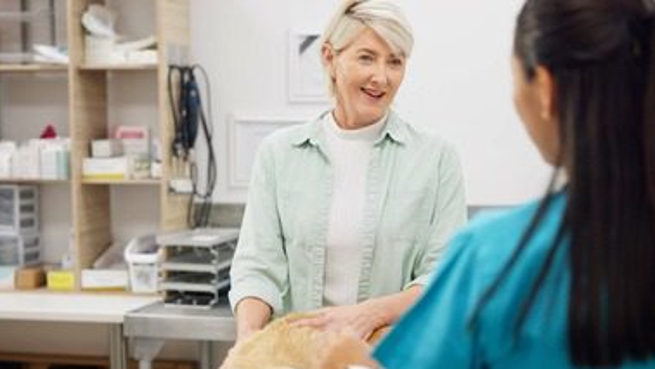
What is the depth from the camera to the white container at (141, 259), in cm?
350.6
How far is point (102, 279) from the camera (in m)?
3.56
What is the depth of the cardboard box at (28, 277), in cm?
363.5
